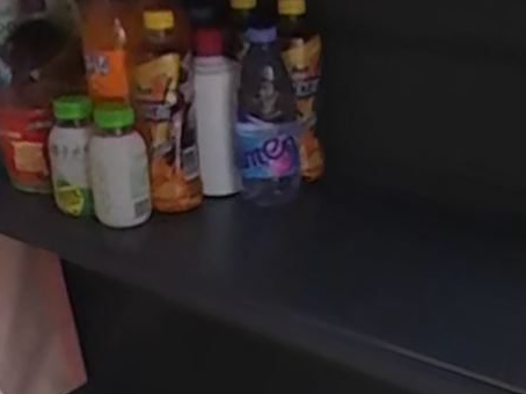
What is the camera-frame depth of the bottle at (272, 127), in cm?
88.8
